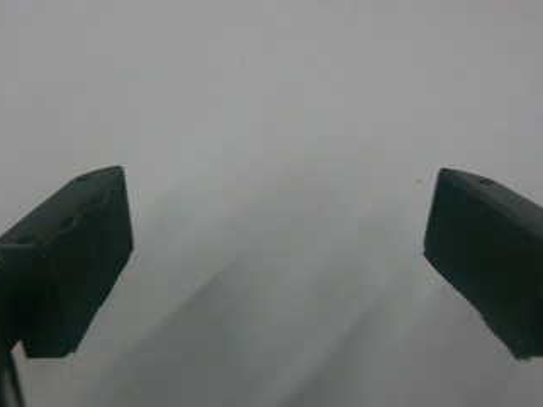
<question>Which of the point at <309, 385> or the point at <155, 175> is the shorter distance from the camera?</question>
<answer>point at <309, 385></answer>
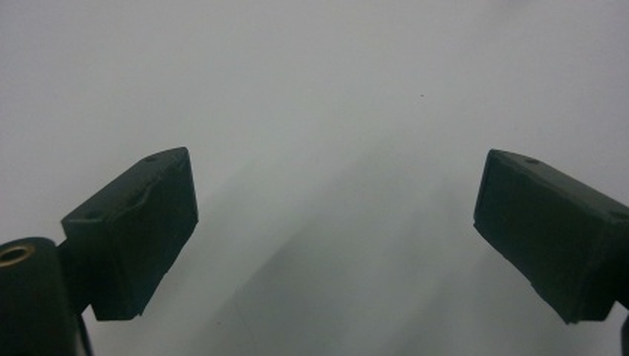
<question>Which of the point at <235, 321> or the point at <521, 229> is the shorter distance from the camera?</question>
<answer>point at <521, 229></answer>
